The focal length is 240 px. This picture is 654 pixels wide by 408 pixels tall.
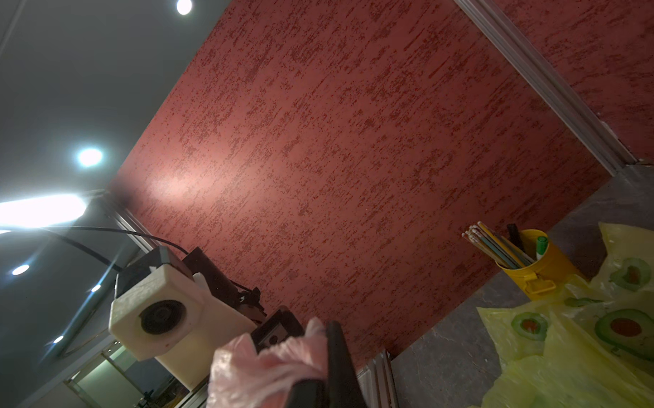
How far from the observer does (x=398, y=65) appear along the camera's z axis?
0.60 metres

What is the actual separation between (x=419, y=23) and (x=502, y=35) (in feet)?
0.60

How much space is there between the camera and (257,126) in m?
0.65

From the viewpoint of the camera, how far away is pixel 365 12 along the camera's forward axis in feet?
1.91

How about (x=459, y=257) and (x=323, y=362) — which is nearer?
(x=323, y=362)

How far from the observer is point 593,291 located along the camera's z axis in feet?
1.24

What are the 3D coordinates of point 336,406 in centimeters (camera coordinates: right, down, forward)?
(0.2, 4.8, 6.1)

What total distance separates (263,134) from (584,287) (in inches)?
27.53

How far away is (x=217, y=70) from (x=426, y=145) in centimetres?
57.9

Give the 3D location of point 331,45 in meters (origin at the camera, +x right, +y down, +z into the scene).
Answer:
(0.011, -0.371, 0.600)

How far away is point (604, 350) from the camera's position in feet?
1.02

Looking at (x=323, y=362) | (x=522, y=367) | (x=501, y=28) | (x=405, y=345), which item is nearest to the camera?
(x=323, y=362)

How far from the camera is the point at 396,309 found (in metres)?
0.71

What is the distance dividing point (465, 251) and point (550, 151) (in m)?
0.30

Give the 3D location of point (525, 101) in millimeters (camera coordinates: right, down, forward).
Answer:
(472, -229, 588)

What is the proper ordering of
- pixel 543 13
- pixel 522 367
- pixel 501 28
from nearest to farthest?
pixel 522 367, pixel 543 13, pixel 501 28

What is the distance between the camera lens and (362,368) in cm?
74.5

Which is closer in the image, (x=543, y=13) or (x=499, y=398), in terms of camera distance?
(x=499, y=398)

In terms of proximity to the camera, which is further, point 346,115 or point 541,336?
point 346,115

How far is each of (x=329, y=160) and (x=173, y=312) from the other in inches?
21.87

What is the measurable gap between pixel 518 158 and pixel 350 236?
45.5cm

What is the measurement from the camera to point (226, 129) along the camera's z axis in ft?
2.16

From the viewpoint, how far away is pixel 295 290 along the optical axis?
727 millimetres
